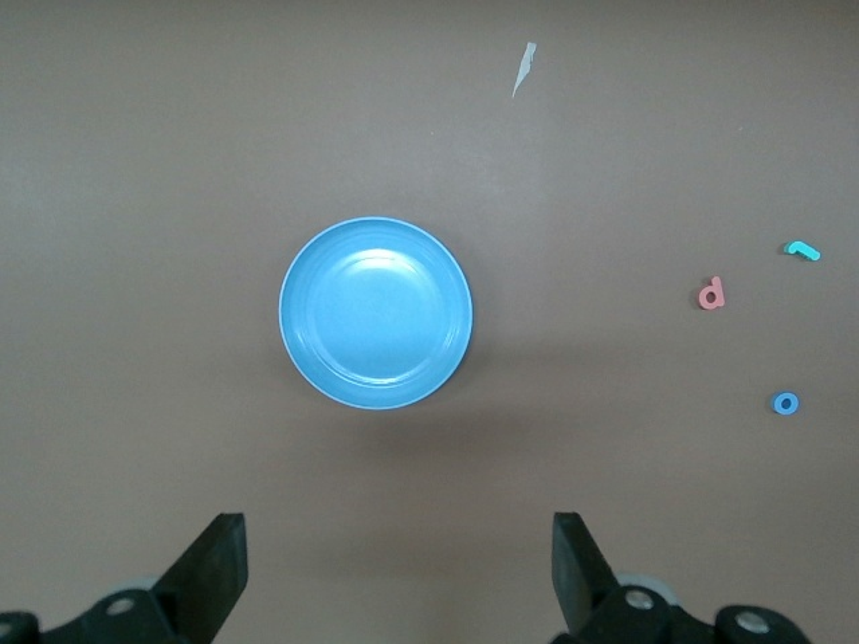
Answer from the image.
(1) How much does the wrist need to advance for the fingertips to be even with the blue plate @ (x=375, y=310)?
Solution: About 38.8 centimeters.
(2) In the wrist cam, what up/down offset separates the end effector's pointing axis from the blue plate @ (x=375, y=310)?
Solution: Up: 4.7 centimeters.
